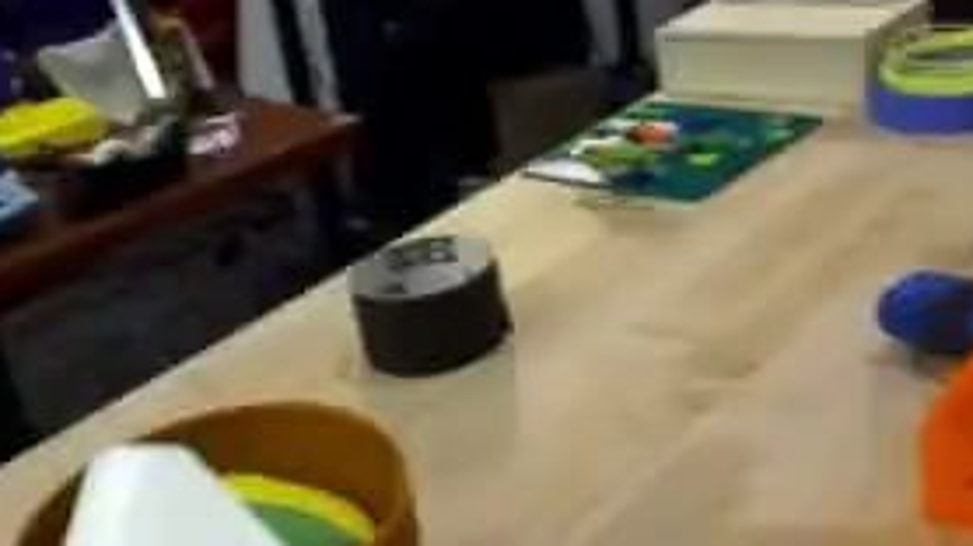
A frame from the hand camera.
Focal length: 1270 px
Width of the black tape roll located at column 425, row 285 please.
81mm.
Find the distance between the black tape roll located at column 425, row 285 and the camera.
699mm.
